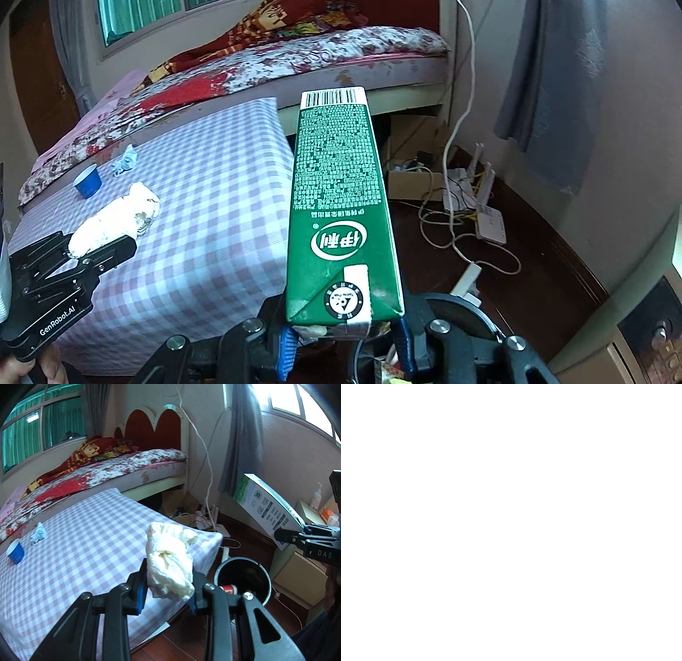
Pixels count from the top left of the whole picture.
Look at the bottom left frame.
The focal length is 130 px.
**Question:** How much jaw opening does the crumpled white tissue wad at (x=171, y=561) require?
**Answer:** 3.4 centimeters

**Question:** In this picture, how far from the camera is the crumpled white tissue wad at (x=171, y=561)?
**Answer:** 9.2 centimeters

**Question:** Estimate the real-world distance between the round black bin at (x=242, y=575) and the crumpled white tissue wad at (x=171, y=561).
**Answer:** 54.6 centimeters

